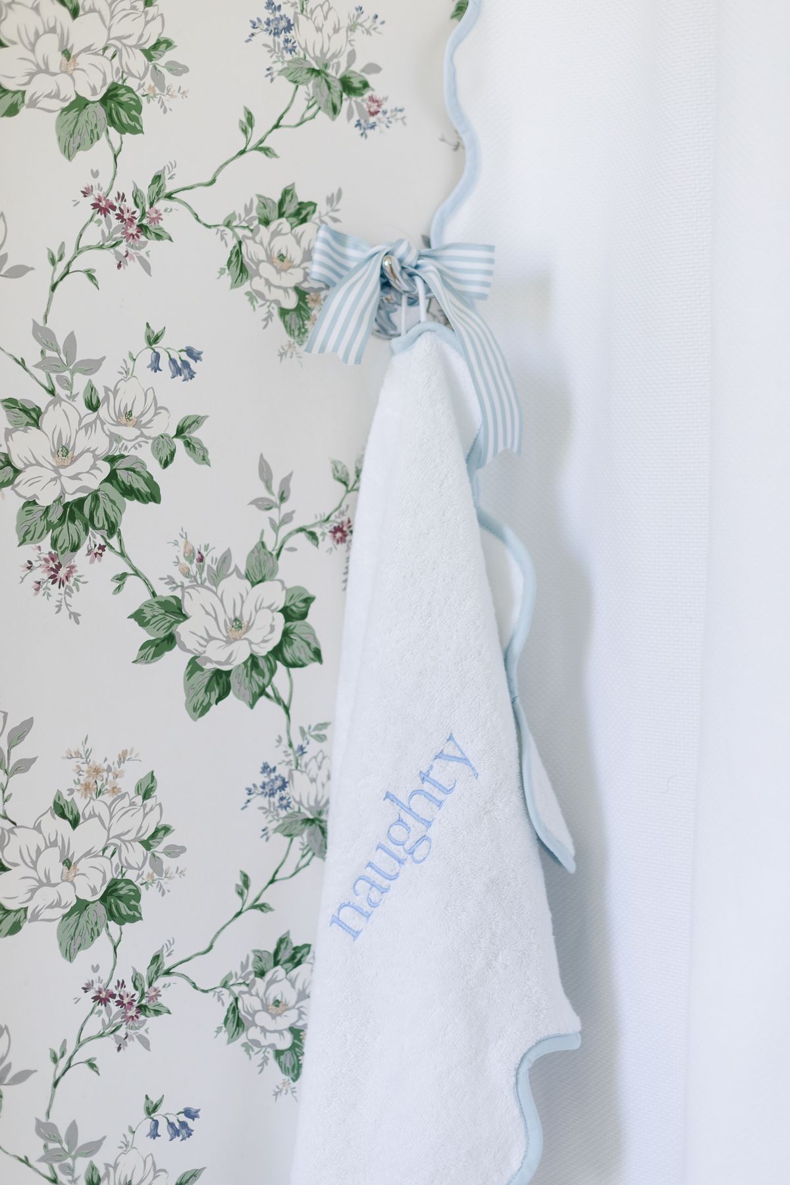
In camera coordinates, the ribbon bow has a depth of 62.8 centimetres.
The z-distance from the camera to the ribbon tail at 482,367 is 60.6 centimetres.
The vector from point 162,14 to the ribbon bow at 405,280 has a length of 16.1 centimetres.
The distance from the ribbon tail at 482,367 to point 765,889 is 25.4 centimetres.
